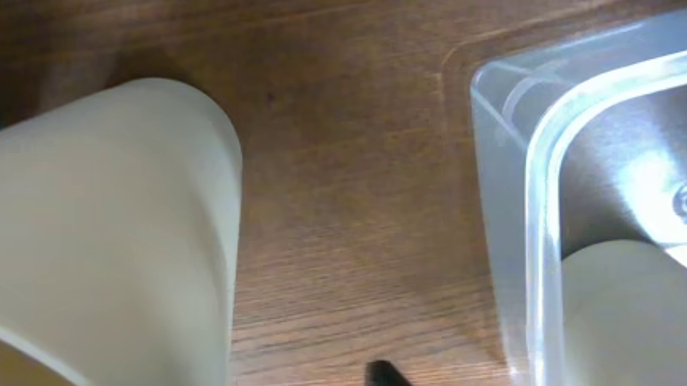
Q: I'd like the distance from the camera to point 649,354. In m, please. No need to be exact. Reply in plain English.
A: The camera is separated from point 649,354 by 0.18 metres.
Q: In this picture, how far from the camera is point 327,319 in m? No need to be exact. Reply in plain English.
A: The distance between the lens and point 327,319 is 0.25 metres.
Q: Could you estimate how far point 467,200 is from the camera in m? No need to be exact. Reply in plain English.
A: The camera's distance to point 467,200 comes out to 0.23 metres.
Q: Distance of point 485,275 from the lens in m? No need to be exact. Reply in plain English.
A: From the lens, point 485,275 is about 0.25 metres away.
Q: What depth does the camera see point 361,182 at in m? No need to be exact. Reply in plain English.
A: Looking through the camera, point 361,182 is about 0.23 metres away.
Q: Depth reading at point 561,161 in m? No need to be exact. Reply in plain English.
A: Point 561,161 is at a depth of 0.23 metres.
Q: Is point 646,343 at less than 0.08 metres from the camera?
A: no
